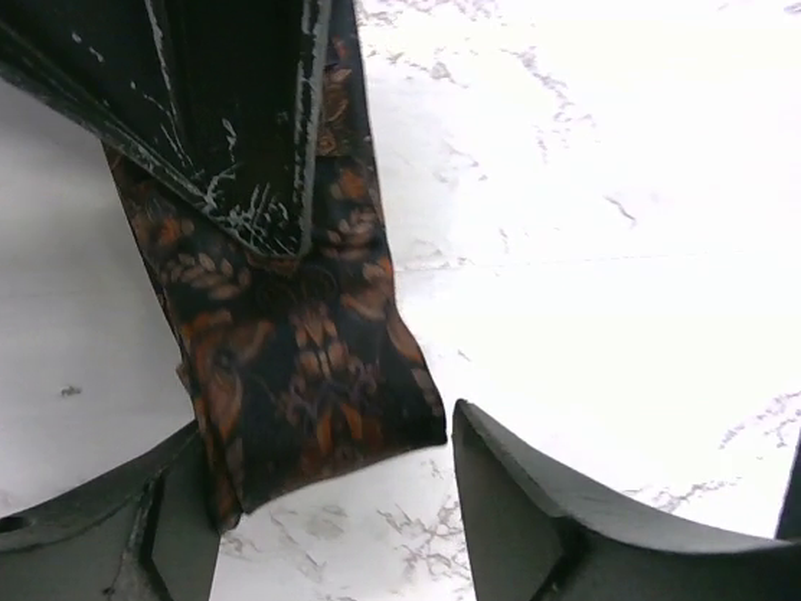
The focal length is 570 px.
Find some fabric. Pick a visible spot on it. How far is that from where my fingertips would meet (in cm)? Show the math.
Where the fingertips would meet: at (342, 419), depth ≈ 14.9 cm
Fabric: at (303, 371), depth ≈ 12.1 cm
Ahead = object depth - fingertip depth = 12.1 - 14.9 = -2.8 cm
Right of the fingertips ≈ -0.8 cm
Down from the fingertips ≈ -1.4 cm
Straight-line distance = √(ahead² + right² + down²) = √((-2.8)² + (-0.8)² + (-1.4)²) = 3.2 cm
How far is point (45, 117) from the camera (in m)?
0.133
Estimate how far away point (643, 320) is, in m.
0.174
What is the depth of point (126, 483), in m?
0.092
